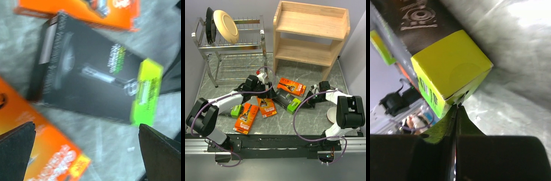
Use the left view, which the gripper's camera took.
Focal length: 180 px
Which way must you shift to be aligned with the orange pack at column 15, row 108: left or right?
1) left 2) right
1
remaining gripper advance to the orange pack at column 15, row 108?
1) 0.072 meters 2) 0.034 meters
2
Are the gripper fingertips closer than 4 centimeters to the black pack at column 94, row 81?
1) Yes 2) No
2
